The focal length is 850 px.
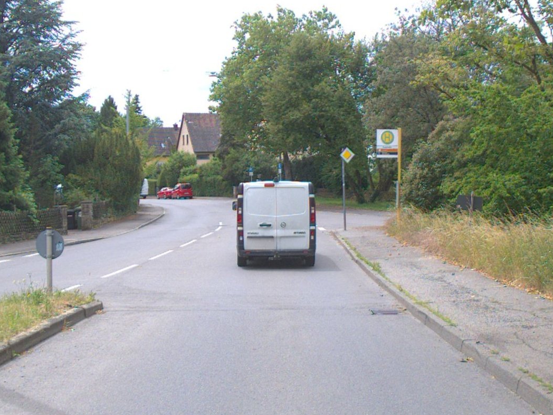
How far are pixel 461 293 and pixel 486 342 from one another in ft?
13.3

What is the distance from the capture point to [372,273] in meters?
17.6

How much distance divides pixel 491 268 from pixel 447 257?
3.54 metres

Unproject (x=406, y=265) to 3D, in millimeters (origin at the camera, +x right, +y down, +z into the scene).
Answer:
(2738, 1158, 17954)

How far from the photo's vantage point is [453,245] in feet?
62.3

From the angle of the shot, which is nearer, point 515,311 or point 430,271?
point 515,311

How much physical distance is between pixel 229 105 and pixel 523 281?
60.8m

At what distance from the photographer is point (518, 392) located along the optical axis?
22.3 feet

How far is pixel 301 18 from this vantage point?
70.4 m

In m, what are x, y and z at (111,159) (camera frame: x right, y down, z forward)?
(-8.88, -2.48, 45.88)

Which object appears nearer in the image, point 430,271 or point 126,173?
point 430,271

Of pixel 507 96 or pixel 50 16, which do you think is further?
pixel 50 16

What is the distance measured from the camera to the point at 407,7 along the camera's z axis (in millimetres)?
28684

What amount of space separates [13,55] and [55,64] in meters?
3.37

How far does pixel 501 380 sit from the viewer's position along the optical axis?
7295mm

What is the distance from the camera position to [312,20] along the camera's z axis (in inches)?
2779

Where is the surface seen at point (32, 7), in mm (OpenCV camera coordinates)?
(-12674, -9948, 44382)

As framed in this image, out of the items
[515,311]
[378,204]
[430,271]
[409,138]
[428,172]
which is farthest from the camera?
[378,204]

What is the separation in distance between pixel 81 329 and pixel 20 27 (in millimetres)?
37575

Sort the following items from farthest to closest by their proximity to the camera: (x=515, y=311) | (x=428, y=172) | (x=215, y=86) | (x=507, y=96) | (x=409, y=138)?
(x=215, y=86) → (x=409, y=138) → (x=428, y=172) → (x=507, y=96) → (x=515, y=311)

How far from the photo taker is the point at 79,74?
48402mm

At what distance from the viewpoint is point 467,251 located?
58.2ft

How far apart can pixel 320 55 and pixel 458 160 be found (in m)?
30.9
